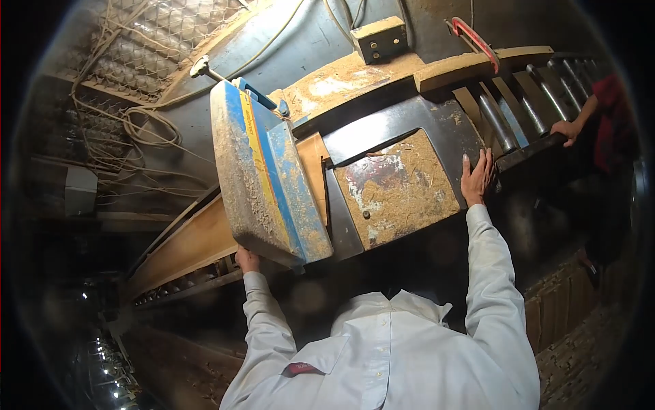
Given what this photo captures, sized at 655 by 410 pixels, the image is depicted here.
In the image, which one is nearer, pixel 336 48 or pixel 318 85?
pixel 318 85

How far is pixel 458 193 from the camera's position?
1.656ft

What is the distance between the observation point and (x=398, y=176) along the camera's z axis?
0.58 m

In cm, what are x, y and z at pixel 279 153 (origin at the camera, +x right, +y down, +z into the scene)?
(-12.4, -14.5, 52.7)

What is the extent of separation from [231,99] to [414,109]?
0.52 meters

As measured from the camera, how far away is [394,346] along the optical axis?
290mm

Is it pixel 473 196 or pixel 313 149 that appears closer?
pixel 473 196

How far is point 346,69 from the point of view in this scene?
2.101 ft

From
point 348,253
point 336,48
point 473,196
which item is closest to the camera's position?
point 473,196

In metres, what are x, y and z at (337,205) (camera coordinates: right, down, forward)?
(0.034, -0.010, 0.626)

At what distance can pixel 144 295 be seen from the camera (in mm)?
1044

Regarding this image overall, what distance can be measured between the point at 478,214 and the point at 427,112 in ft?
1.10

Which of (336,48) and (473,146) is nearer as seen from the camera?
(473,146)

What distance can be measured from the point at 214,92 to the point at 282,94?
35.7 cm

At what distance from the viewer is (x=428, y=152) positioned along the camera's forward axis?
545mm

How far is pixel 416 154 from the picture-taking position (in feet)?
1.84

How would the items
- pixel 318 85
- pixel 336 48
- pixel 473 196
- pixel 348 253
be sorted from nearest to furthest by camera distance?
1. pixel 473 196
2. pixel 348 253
3. pixel 318 85
4. pixel 336 48

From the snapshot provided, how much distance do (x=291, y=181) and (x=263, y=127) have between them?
0.594 feet

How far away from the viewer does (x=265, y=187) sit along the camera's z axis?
1.457 feet

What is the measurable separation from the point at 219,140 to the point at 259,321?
41.8 centimetres

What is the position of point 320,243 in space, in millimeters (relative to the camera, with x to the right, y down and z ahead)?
(-13, 79, 476)

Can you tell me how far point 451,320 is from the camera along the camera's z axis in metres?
0.52

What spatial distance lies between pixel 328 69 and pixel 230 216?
639 mm
